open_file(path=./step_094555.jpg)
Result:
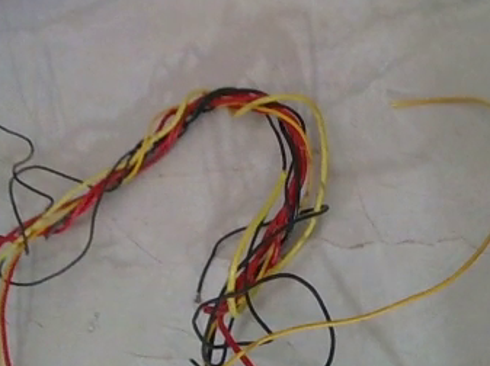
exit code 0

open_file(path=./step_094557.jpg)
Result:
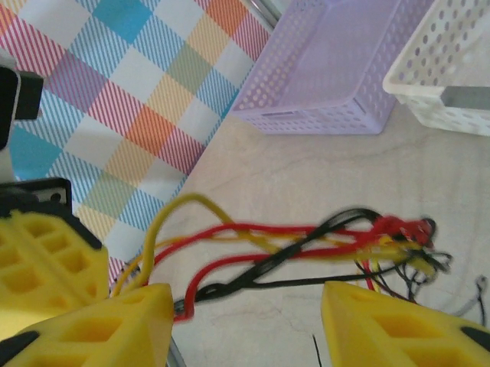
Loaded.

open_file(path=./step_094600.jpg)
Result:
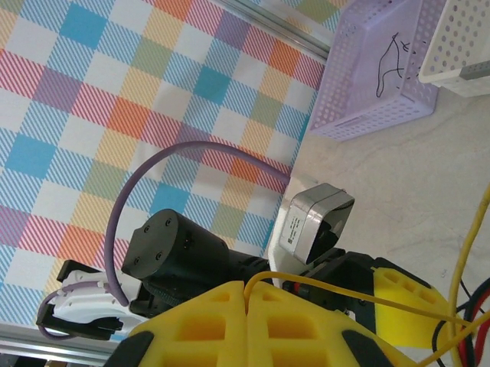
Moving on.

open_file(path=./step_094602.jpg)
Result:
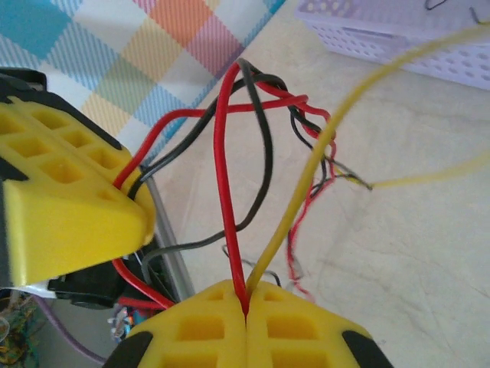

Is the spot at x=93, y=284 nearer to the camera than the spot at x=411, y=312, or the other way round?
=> The spot at x=411, y=312
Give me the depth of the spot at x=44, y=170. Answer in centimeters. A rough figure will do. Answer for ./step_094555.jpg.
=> Approximately 38 centimeters
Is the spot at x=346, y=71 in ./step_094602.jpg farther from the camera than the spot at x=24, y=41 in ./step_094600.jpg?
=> No
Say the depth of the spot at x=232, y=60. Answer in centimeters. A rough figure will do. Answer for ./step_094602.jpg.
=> Approximately 65 centimeters
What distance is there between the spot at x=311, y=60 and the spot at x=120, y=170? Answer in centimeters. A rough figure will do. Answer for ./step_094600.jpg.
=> Approximately 67 centimeters
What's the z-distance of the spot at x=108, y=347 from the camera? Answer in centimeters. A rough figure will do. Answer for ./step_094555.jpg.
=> Approximately 32 centimeters
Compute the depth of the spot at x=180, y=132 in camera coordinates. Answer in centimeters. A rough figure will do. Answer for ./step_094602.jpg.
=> Approximately 62 centimeters
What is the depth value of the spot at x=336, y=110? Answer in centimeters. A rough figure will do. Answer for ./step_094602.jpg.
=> Approximately 35 centimeters
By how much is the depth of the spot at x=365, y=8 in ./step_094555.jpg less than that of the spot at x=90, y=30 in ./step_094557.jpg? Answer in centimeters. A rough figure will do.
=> 29 centimeters
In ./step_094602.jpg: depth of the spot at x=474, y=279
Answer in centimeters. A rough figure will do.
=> Approximately 23 centimeters
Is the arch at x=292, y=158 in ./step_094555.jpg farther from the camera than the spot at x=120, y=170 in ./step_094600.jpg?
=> No
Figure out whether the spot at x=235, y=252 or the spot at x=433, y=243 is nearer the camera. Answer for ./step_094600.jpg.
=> The spot at x=235, y=252
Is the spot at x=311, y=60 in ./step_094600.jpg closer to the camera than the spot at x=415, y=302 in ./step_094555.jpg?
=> No
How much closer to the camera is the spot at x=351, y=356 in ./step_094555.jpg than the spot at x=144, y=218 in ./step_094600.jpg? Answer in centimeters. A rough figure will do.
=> 54 centimeters
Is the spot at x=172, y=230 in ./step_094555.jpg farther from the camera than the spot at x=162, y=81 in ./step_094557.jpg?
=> No
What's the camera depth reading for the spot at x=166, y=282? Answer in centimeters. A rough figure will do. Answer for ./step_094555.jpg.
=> Approximately 32 centimeters
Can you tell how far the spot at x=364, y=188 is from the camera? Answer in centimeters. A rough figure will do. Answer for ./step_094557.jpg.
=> Approximately 35 centimeters
